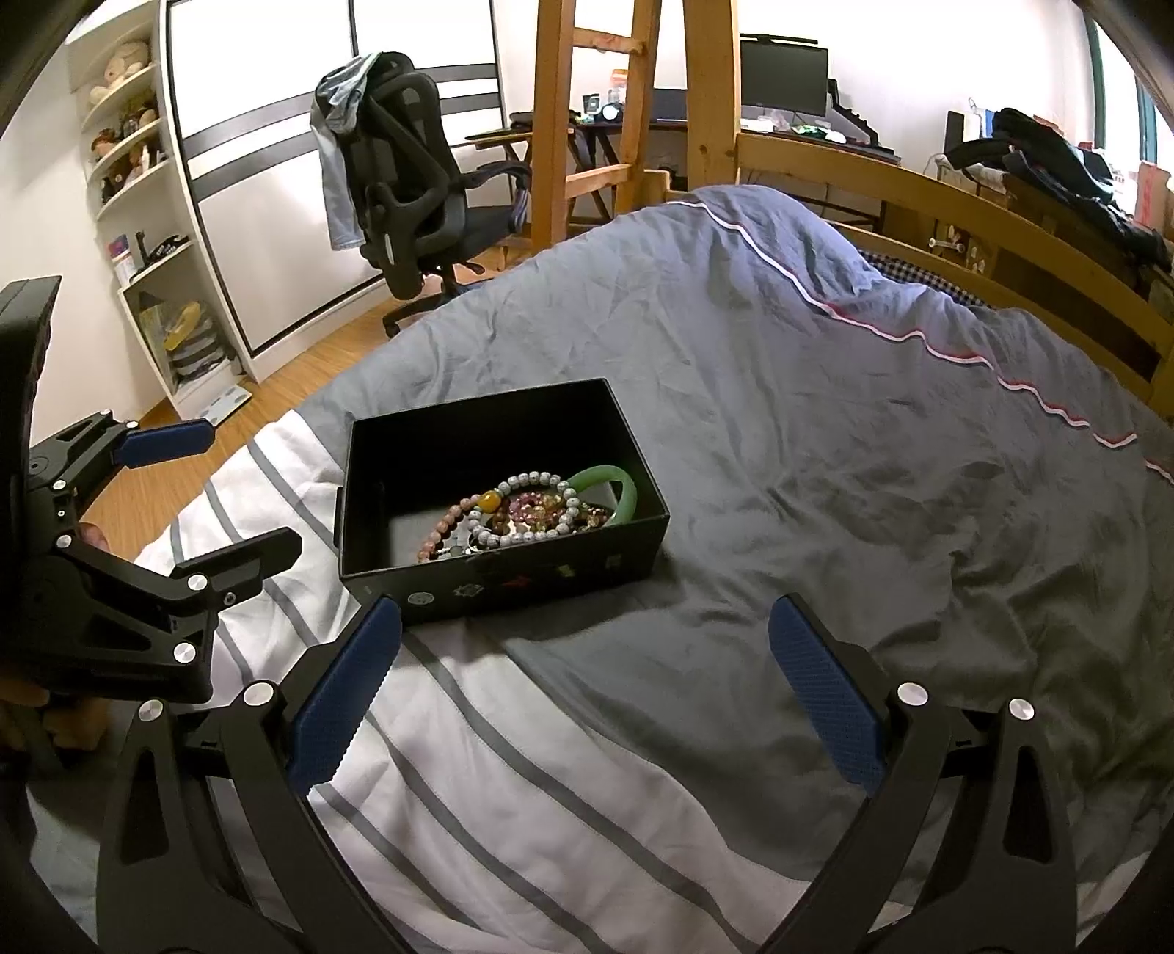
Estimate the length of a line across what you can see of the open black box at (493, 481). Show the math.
Physical size: about 13.5 cm
Endpoints: (479, 397), (515, 608)
Apparent size = sqrt((515 - 479)^2 + (608 - 397)^2) = 214 px
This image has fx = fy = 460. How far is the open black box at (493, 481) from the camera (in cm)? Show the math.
Distance = focal length * physical size / apparent size = 460 * 13.5 / 214 = 29.0 cm
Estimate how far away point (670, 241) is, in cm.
45.8
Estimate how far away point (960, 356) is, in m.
0.371
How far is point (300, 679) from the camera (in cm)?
7.0
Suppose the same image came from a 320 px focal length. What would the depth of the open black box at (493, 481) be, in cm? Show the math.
Distance = focal length * physical size / apparent size = 320 * 13.5 / 214 = 20.2 cm
